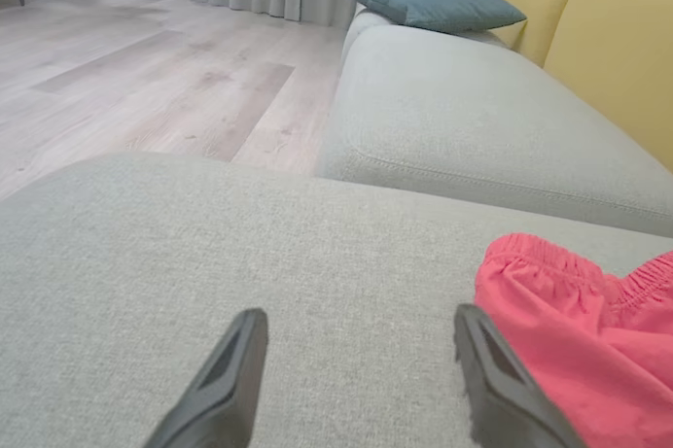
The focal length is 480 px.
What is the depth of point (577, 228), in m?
0.434
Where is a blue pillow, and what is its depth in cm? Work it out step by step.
Location: (433, 3)
Opposite edges: (355, 0), (515, 7)
Apparent size = sqrt((515 - 355)**2 + (7 - 0)**2) = 160 px
Actual size ~ 55.1 cm
Depth = focal length * actual size / apparent size = 480 * 55.1 / 160 = 165.3 cm
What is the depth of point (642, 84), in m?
0.942
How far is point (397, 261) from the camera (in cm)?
32.6
